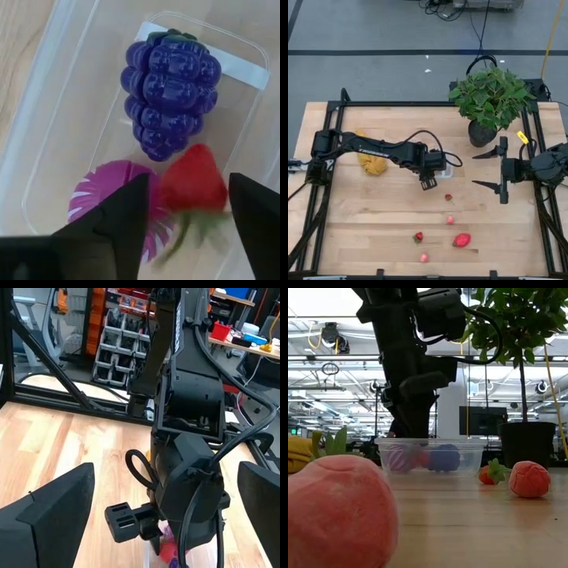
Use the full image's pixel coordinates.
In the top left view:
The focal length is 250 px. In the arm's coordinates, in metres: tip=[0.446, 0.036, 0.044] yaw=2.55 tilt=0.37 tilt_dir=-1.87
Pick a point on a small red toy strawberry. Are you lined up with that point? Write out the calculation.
Small red toy strawberry: pixel (191, 183)
Where the gripper would land: (191, 183)
Offset right in the picture: about 0.000 m
Offset up in the picture: about 0.000 m
Picture right, in the arm's axes = (cos(yaw), sin(yaw)) = (cos(2.55), sin(2.55)) = (-0.830, 0.558)
Picture up, in the arm's axes = (-sin(yaw), cos(yaw)) = (-0.558, -0.830)
Move = offset right * picture right + offset up * picture up = 0.000 * (-0.830, 0.558) + 0.000 * (-0.558, -0.830) = (0.000, 0.000) m
New position = tip + move = (0.446, 0.036) + (0.000, 0.000) = (0.446, 0.036) m
Distance to move = sqrt(0.000^2 + 0.000^2) = 0.000 m
Lined up (within 0.02 m)? 0.000 < 0.02, so yes
